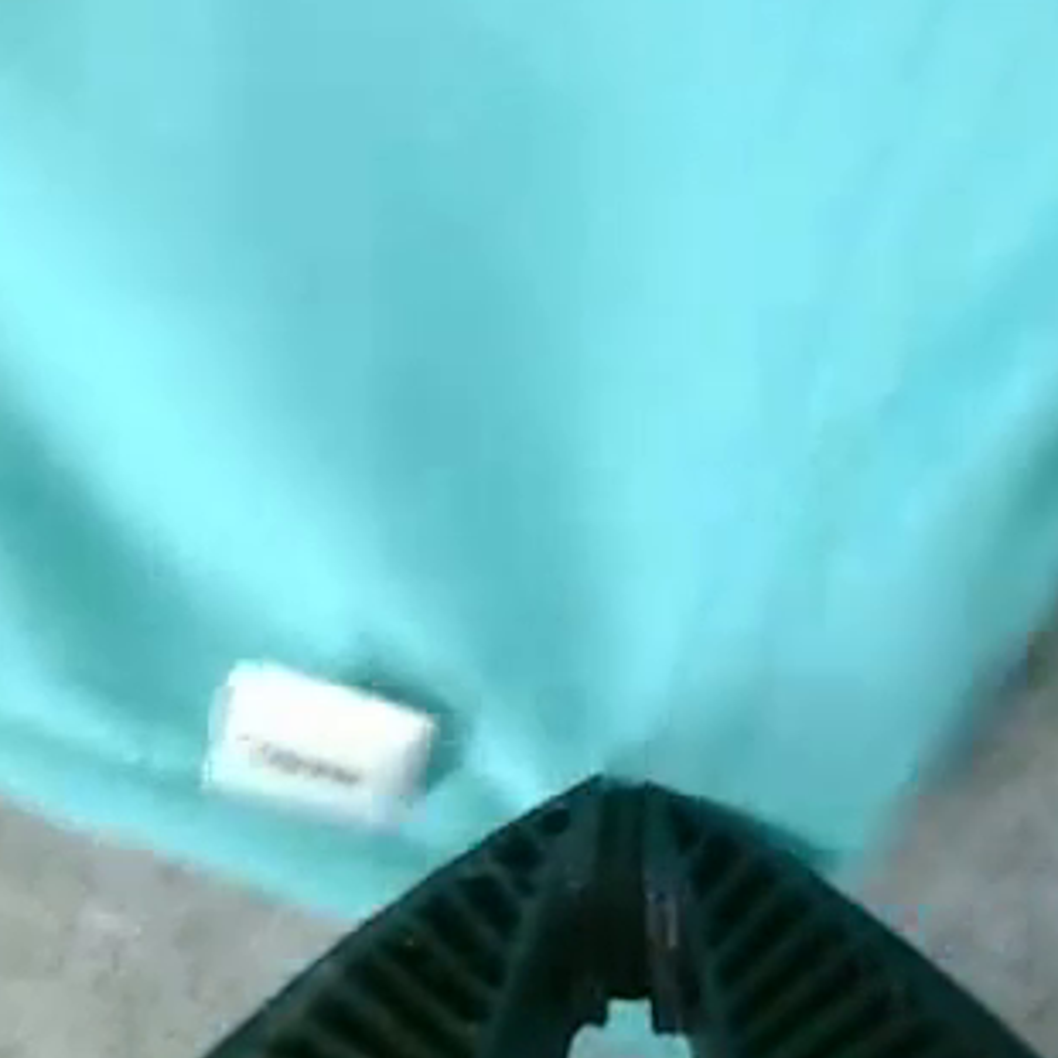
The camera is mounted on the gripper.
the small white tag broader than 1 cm yes
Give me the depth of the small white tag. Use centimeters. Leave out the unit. 16.2
